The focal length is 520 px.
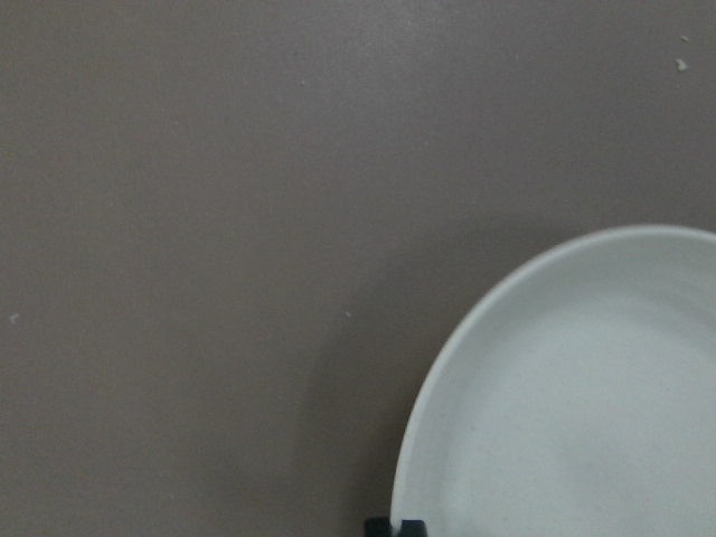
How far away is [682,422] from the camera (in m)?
0.193

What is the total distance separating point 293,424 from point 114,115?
12.0cm

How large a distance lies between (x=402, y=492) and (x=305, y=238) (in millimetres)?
90

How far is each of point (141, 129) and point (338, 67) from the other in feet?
0.248

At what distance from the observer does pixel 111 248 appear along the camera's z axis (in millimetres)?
168

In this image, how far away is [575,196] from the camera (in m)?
0.220

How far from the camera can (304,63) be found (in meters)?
0.196

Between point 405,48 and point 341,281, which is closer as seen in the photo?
point 341,281

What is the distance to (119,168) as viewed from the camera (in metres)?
0.172

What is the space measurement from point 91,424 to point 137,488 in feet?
0.079

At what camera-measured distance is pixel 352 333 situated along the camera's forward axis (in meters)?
0.185

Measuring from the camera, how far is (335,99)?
197 millimetres

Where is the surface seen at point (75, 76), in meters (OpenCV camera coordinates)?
(-0.094, -0.065, 0.173)

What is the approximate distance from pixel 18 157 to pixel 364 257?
0.384 feet

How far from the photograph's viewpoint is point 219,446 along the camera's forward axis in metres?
0.167

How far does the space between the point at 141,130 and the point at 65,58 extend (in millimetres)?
34

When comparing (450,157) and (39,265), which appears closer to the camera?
(39,265)

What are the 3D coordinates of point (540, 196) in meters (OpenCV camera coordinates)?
(0.075, -0.031, 0.215)

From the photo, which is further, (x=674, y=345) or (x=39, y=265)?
(x=674, y=345)

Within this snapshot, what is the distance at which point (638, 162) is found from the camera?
0.759 ft

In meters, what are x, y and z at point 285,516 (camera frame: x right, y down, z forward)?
(-0.024, 0.080, 0.170)
